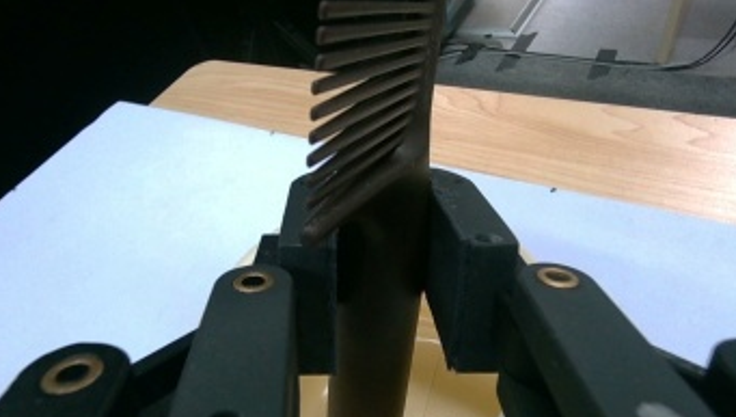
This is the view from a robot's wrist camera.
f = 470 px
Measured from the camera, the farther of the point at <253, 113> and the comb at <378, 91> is the point at <253, 113>.
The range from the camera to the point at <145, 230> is 309 millimeters.
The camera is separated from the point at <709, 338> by 188 millimeters.
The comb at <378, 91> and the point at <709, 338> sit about 183 millimeters from each other.
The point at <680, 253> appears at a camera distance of 214 millimeters.
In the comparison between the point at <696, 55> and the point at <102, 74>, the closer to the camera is the point at <102, 74>.
